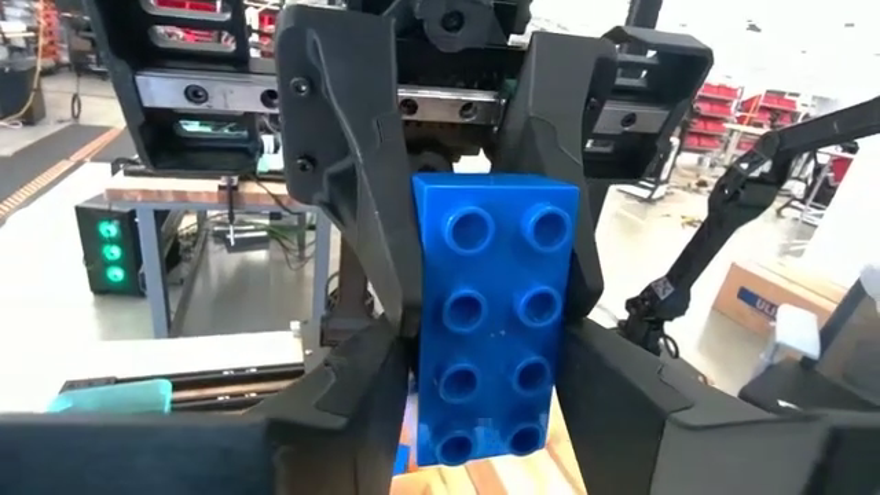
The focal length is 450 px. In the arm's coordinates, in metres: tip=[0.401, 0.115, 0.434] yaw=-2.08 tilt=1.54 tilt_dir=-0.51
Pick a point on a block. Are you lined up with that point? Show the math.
Block: pixel (491, 330)
Going straight down, the gripper lands at: (484, 329)
Error right in the picture ≈ 0.000 m
Error up in the picture ≈ -0.013 m
Picture right, in the arm's axes = (cos(yaw), sin(yaw)) = (cos(-2.08), sin(-2.08)) = (-0.487, -0.873)
Picture up, in the arm's axes = (-sin(yaw), cos(yaw)) = (0.873, -0.487)
Move = error right * picture right + error up * picture up = 0.000 * (-0.487, -0.873) + (-0.013) * (0.873, -0.487) = (-0.011, 0.006) m
Target = tip + move = (0.401, 0.115) + (-0.011, 0.006) = (0.390, 0.121) m
Length of the move = sqrt((-0.011)^2 + 0.006^2) = 0.013 m
Lined up (within 0.02 m)? 0.013 < 0.02, so yes
